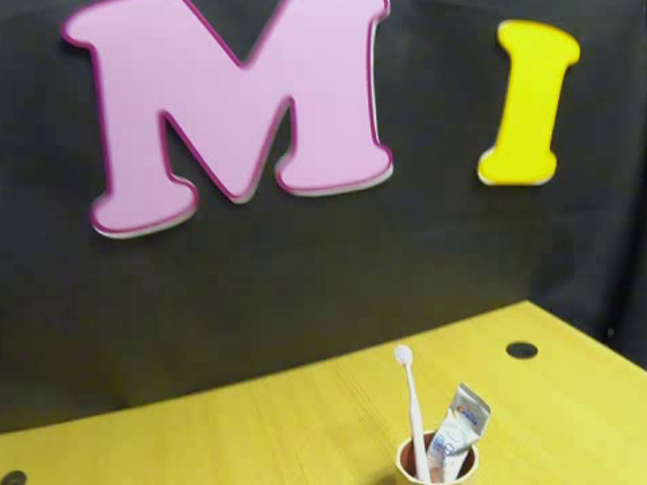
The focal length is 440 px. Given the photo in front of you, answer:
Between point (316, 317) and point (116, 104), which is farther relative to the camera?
point (316, 317)

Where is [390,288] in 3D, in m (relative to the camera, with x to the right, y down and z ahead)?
(0.099, 0.077, 0.633)

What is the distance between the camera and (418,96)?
0.525 metres

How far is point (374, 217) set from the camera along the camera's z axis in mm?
576

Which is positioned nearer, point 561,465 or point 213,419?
point 561,465

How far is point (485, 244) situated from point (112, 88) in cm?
58.4

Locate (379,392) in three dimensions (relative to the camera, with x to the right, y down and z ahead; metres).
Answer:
(0.084, 0.257, 0.613)

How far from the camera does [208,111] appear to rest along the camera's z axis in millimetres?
443

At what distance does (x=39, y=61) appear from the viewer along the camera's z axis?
33.4 centimetres

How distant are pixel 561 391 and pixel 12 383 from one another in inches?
32.60

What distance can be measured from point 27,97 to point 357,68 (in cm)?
36.8

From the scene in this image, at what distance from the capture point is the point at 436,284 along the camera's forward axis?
663mm

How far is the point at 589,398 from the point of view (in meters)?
0.532

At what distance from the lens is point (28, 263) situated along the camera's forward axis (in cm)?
42.8

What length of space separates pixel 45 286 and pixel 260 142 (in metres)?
0.321

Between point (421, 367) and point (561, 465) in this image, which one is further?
point (421, 367)

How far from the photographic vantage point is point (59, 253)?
44.1cm
